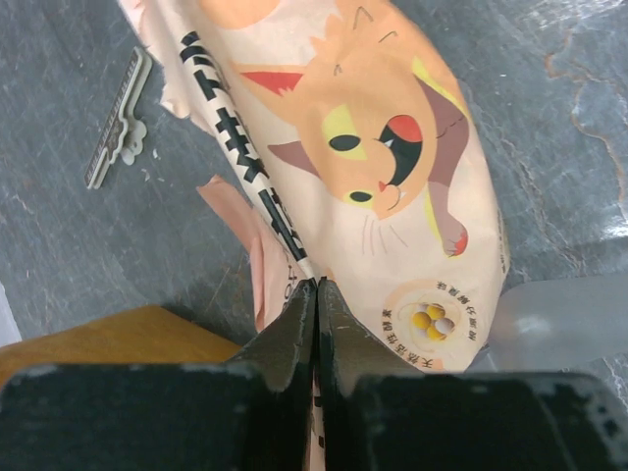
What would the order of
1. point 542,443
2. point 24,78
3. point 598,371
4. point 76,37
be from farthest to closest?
point 24,78 > point 76,37 > point 598,371 > point 542,443

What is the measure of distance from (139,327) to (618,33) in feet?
1.12

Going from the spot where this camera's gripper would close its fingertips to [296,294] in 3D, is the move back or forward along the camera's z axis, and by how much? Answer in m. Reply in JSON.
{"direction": "back", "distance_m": 0.024}

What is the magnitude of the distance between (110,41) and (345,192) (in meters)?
0.32

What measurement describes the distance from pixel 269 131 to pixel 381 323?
9.0 centimetres

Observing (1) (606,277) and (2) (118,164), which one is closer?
(1) (606,277)

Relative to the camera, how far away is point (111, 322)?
30.6 cm

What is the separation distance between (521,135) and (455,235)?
0.10 meters

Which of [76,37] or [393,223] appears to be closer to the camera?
[393,223]

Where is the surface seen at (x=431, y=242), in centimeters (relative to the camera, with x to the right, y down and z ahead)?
(5.1, 0.3, 18.3)

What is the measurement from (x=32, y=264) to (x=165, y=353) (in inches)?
13.82

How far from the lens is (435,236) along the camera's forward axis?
0.18 metres

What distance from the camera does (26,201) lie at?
1.632ft

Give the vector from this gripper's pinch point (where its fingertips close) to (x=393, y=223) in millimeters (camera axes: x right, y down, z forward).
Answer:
(32, -24, 31)

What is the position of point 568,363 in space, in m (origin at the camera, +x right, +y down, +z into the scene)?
(0.159, 0.080, 0.259)

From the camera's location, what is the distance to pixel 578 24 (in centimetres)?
21.9

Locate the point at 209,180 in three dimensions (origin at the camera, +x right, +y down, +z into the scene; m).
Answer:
(-0.088, -0.047, 0.361)

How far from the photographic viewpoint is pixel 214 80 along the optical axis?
0.14m

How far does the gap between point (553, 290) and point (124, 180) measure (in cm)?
37.4

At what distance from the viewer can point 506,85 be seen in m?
0.24

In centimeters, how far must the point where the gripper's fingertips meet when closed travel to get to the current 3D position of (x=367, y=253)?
3.7

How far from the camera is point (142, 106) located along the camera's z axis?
378 millimetres

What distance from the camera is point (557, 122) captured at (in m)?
0.23

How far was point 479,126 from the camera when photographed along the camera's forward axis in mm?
254

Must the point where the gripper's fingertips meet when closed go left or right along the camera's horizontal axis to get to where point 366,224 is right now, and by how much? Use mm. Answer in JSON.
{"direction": "right", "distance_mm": 20}

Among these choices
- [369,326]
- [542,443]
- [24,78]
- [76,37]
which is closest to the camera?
[542,443]

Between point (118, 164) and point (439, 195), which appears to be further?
point (118, 164)
